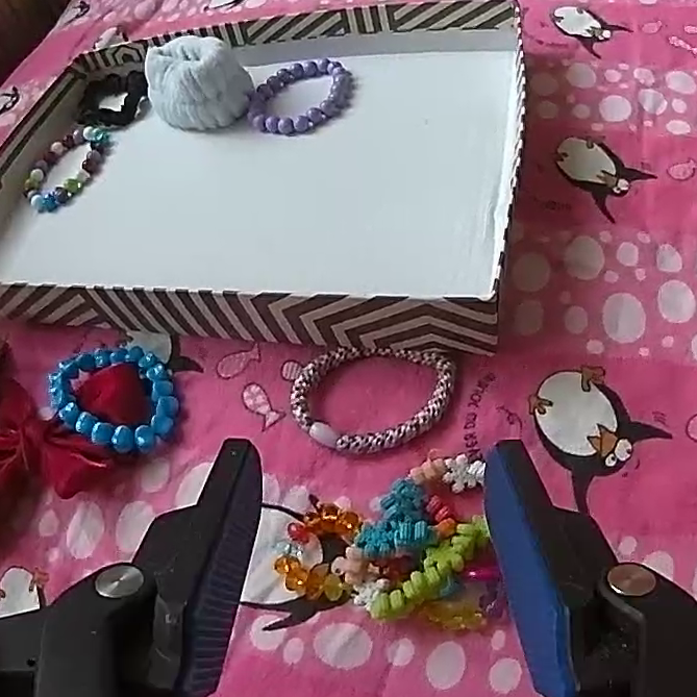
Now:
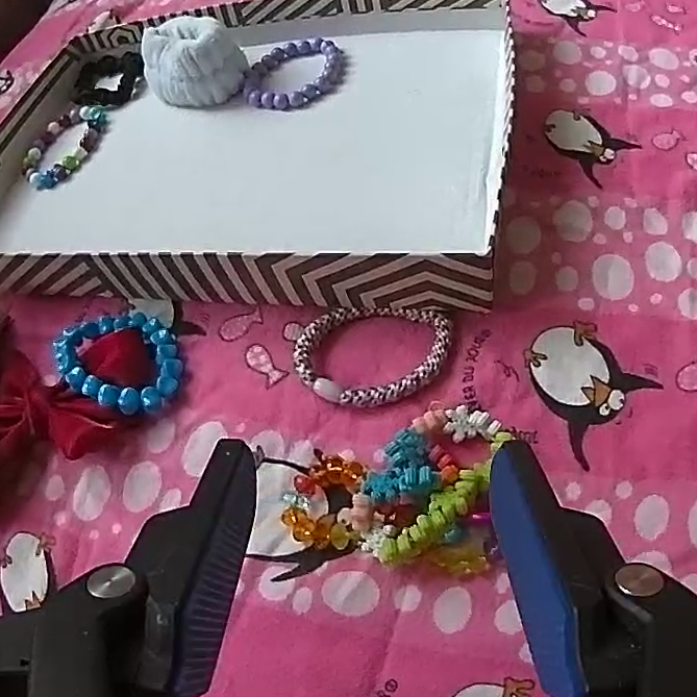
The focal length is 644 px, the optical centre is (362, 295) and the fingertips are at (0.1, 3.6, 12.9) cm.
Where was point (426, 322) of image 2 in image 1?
[428, 364]
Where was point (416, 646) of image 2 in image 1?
out of view
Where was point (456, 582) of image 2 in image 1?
[451, 637]
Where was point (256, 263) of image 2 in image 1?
[253, 302]
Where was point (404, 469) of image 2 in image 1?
[400, 523]
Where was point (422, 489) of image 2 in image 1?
[417, 544]
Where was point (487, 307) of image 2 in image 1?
[491, 351]
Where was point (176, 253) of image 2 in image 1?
[171, 290]
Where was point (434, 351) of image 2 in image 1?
[435, 396]
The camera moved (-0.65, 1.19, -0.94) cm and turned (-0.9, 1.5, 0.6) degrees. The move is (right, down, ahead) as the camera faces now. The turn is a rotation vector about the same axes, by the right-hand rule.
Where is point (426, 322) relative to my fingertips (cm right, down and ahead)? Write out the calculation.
In image 1: (428, 364)
Lens distortion: small
Corrected for the turn = (428, 364) rotated by (0.9, -1.5, -0.6) degrees = (412, 353)
Parallax in y = 353 - 322 = 31 px
Pixels from centre = 353 - 295 = 58 px
Depth = (focal length · move down - pixels from centre · move ahead) / parallax = (644 · 1.19 - 58 · (-0.94)) / 31 = (766.36 - (-54.52)) / 31 = 820.88 / 31 = 26.5 cm
Right of the camera = (x - centre x) · depth / focal length = (426 - 362) · 26.5 / 644 = 2.6 cm
Down from the camera = (y - centre y) · depth / focal length = (322 - 295) · 26.5 / 644 = 1.1 cm
From the fingertips = (right, down, depth) - fingertips = (2.6, 1.1, 26.5) - (0.1, 3.6, 12.9) = (2.5, -2.5, 13.6) cm
If I closed now, would that point be between the fingertips? no
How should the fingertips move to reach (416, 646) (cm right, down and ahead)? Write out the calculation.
In image 1: out of view, so can't triangulate
Depth ≈ 18.6 cm
Right of the camera ≈ 1.7 cm
Down from the camera ≈ 11.4 cm
From the fingertips = (right, down, depth) - fingertips = (1.7, 11.4, 18.6) - (0.1, 3.6, 12.9) = (1.6, 7.8, 5.7) cm
If I closed now, would that point be between the fingertips? no
